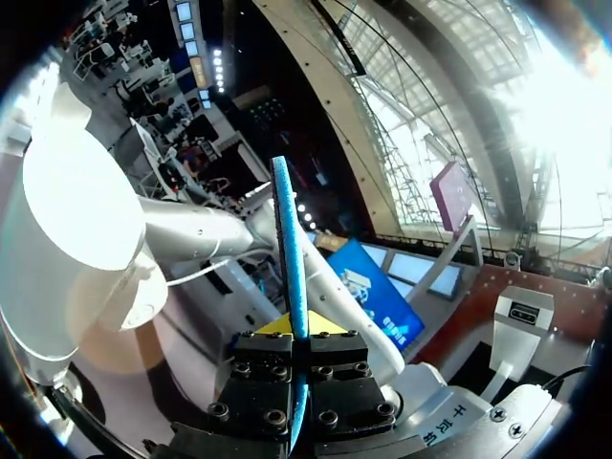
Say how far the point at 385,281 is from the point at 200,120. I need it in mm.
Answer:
They're about 5586 millimeters apart.
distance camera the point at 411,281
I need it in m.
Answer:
2.88 meters, roughly.
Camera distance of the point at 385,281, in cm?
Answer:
153 centimeters.
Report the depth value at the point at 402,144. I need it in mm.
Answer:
About 4207 millimeters from the camera.
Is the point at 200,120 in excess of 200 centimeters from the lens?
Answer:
yep
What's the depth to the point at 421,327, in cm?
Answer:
The depth is 139 centimeters.
